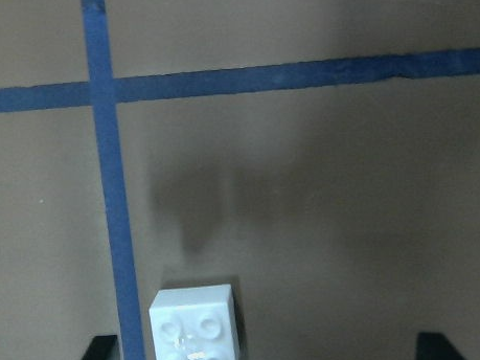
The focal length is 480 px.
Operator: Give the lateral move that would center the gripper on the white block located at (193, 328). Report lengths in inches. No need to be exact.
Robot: The left/right displacement of the white block located at (193, 328) relative to the tool tip is 1 inch to the left.
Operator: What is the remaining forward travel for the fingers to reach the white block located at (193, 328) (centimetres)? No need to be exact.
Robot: Along the gripper's pointing direction, the white block located at (193, 328) lies ahead of the fingertips by 3 centimetres.
